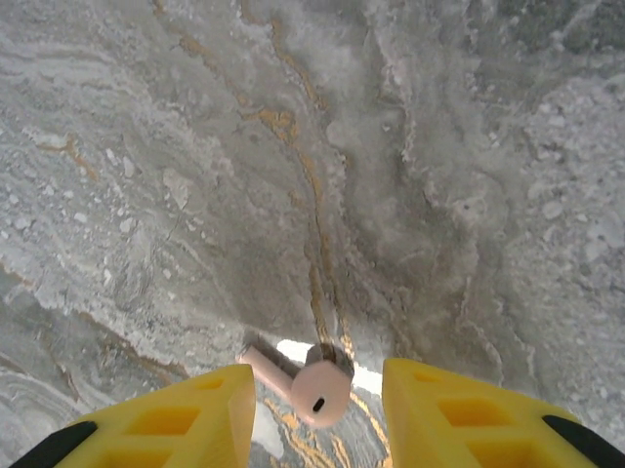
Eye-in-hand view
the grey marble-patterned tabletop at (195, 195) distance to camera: 4 in.
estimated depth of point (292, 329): 4 in.
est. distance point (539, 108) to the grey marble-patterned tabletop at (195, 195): 3 in.
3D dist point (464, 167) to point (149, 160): 3 in.
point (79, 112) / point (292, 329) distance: 3 in.
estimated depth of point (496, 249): 4 in.
